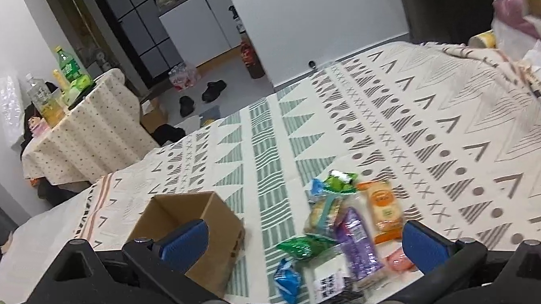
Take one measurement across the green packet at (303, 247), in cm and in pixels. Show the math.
Physical size ≈ 6.3 cm
Opposite edges: (284, 252), (334, 240)
Size in the image = √((334 - 284)² + (252 - 240)²) = 51 px
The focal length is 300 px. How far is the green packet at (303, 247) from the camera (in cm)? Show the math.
Distance = focal length × physical size / size in the image = 300 × 6.3 / 51 = 37.1 cm
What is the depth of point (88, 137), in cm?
88.1
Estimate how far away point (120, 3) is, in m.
2.607
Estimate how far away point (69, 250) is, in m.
0.068
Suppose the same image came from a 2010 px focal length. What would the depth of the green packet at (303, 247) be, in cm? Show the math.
Distance = focal length × physical size / size in the image = 2010 × 6.3 / 51 = 248.3 cm
